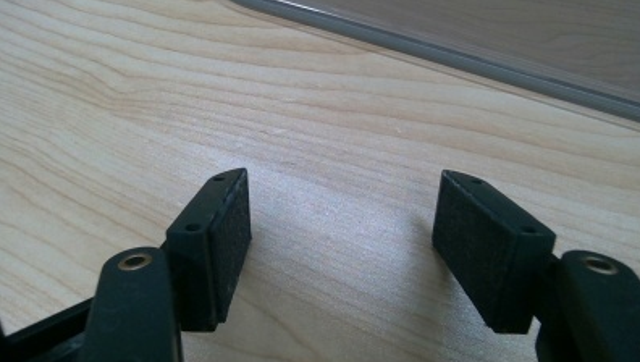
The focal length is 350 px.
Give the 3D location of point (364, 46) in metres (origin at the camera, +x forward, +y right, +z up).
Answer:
(0.150, 0.019, 0.057)

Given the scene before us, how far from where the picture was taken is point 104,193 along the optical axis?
113 mm

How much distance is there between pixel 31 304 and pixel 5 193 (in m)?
0.04

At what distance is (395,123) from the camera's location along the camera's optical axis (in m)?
0.13

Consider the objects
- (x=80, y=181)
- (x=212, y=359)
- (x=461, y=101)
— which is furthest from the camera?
(x=461, y=101)

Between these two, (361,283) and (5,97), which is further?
(5,97)

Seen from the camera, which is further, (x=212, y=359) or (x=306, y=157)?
(x=306, y=157)

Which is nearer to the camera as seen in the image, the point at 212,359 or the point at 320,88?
the point at 212,359

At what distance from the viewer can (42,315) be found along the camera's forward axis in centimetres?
9.4

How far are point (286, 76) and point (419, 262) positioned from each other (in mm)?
86

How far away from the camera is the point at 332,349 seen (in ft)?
0.30

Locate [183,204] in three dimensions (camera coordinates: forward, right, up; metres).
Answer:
(0.111, -0.044, -0.007)

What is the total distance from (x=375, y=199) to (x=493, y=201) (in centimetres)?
4.3

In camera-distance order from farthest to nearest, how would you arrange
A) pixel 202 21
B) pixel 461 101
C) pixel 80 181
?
pixel 202 21, pixel 461 101, pixel 80 181

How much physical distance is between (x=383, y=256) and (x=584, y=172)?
0.253 ft

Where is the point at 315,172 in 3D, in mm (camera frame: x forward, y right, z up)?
(118, -1, 3)

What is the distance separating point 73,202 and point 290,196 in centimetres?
7.0

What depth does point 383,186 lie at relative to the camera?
0.12 metres

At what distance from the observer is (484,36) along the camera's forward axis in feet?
0.50

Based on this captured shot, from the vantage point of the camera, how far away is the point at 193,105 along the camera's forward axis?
0.432ft

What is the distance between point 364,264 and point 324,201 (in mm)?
24

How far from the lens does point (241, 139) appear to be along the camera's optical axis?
0.407 feet

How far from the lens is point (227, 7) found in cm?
16.1
